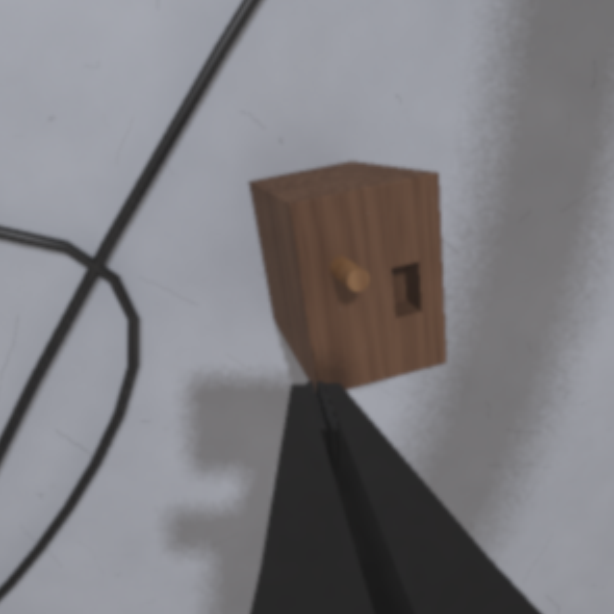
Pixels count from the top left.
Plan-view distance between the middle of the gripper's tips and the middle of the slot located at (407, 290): 46 millimeters
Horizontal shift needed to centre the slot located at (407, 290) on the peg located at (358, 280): 25 millimeters
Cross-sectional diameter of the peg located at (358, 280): 7 millimeters
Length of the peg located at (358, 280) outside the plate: 15 millimeters
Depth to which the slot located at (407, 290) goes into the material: 11 millimeters
